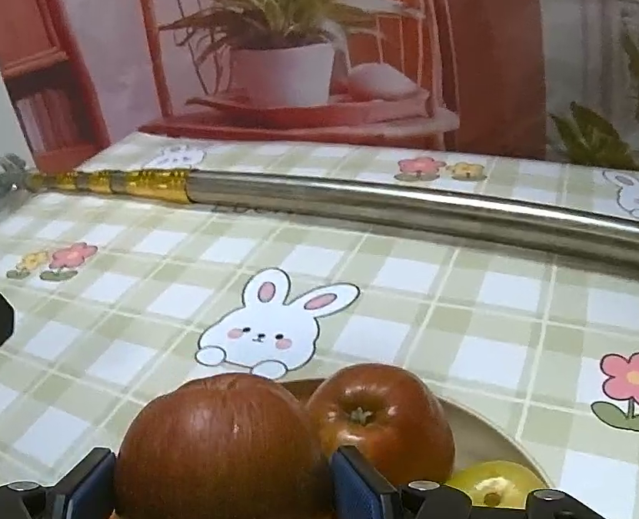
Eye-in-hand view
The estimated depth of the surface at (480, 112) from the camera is 68.5 cm.
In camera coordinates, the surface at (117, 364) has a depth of 32.4 cm.
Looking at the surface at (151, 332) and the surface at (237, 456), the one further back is the surface at (151, 332).
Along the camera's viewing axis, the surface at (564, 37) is 59.4 cm out.
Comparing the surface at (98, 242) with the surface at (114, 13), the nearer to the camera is the surface at (98, 242).
